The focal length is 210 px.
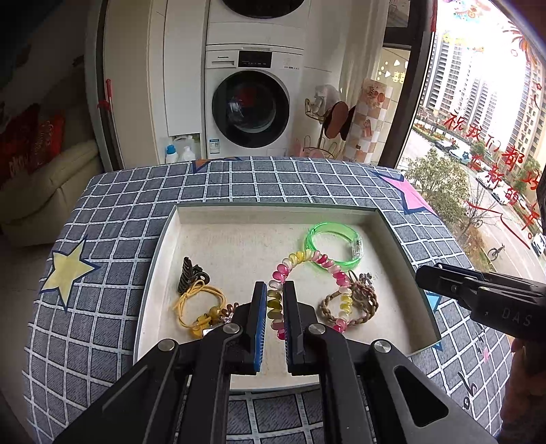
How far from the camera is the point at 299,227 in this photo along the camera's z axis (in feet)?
0.940

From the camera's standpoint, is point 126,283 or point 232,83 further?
point 232,83

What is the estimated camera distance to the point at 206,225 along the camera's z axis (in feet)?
0.895

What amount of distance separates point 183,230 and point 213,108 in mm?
1154

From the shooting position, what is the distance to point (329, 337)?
0.073 meters

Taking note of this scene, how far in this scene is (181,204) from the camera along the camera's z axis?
9.95 inches

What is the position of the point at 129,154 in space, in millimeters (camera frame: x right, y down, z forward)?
(-765, -416, 857)

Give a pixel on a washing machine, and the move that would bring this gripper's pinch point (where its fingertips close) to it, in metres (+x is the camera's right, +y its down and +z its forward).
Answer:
[253,102], offset (-0.129, -0.791, 0.918)

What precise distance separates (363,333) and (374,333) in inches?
0.53

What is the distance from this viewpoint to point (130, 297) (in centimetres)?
18.9

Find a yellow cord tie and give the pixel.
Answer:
(200, 307)

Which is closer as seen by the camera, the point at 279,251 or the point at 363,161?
the point at 279,251

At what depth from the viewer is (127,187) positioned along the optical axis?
32.7cm

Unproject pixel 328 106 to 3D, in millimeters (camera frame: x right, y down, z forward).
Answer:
(320, -765, 1077)

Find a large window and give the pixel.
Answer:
(478, 137)

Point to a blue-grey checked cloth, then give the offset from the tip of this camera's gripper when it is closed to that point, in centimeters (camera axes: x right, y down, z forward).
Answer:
(137, 212), offset (-22.1, -6.9, 15.3)

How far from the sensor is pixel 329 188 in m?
0.375

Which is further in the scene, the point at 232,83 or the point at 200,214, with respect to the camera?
the point at 232,83

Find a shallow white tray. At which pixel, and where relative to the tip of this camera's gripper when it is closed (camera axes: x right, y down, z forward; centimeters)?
(239,219), offset (-4.7, -5.4, 14.5)

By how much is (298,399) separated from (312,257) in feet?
0.421

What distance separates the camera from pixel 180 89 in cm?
97.6

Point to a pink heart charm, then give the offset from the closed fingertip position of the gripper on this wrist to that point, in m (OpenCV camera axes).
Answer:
(365, 279), offset (0.102, 0.017, 0.088)

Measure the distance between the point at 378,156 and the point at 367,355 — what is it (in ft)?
4.466
